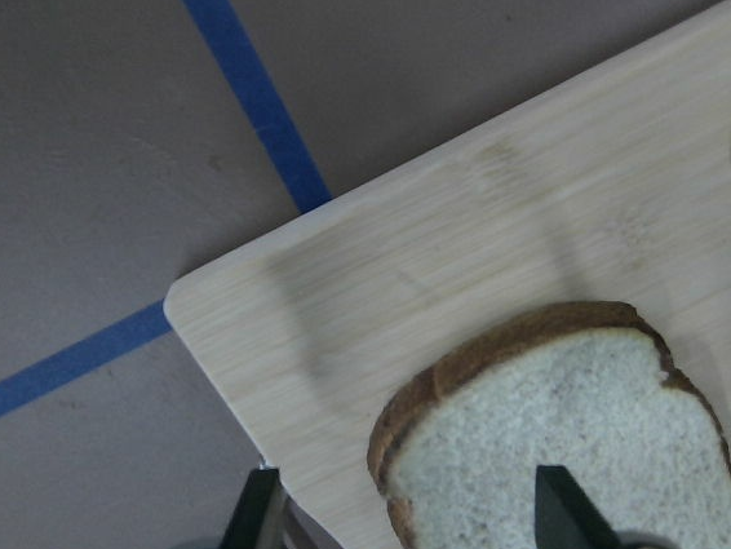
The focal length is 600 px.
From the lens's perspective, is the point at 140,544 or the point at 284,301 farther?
the point at 140,544

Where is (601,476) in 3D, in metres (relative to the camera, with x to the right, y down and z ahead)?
(0.071, 0.061, 0.181)

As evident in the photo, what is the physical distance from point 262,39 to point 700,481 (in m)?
0.182

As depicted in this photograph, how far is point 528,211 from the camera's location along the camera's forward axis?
16.0 centimetres

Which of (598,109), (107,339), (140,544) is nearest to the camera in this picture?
(598,109)

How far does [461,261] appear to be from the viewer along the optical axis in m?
0.163

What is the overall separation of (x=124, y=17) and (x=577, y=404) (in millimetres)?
157

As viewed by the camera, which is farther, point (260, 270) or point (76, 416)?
point (76, 416)

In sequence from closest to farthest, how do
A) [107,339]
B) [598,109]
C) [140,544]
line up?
[598,109] → [107,339] → [140,544]

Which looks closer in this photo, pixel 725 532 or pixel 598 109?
pixel 598 109

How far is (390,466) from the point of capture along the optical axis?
170 millimetres

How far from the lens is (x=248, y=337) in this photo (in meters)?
0.165

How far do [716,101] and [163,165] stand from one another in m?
0.145

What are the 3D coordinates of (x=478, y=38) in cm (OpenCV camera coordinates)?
(2.9, -6.2, 15.7)

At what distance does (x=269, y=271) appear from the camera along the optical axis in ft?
0.521

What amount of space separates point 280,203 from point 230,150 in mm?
20

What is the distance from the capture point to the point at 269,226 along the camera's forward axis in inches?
6.67

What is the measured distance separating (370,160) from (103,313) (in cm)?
8.8

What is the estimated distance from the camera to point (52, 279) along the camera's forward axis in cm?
16.8

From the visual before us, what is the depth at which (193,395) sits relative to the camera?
0.613 feet

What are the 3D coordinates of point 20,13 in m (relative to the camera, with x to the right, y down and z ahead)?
(-0.083, -0.063, 0.143)

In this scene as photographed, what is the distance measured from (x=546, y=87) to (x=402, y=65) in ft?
0.132

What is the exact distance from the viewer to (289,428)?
0.579 feet
